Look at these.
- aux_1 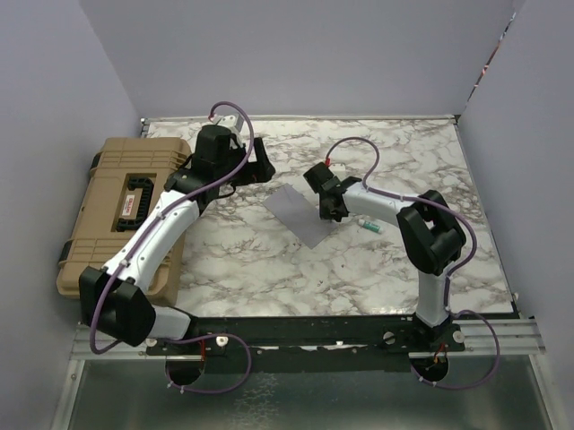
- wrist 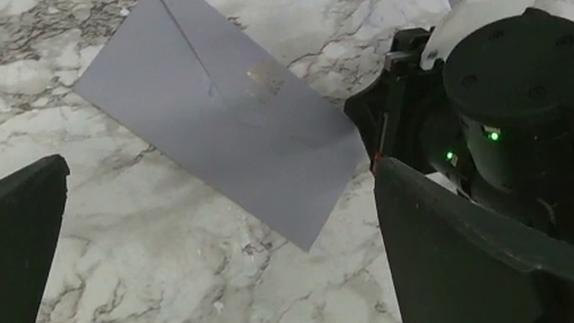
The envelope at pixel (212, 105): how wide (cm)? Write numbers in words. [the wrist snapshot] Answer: eleven centimetres
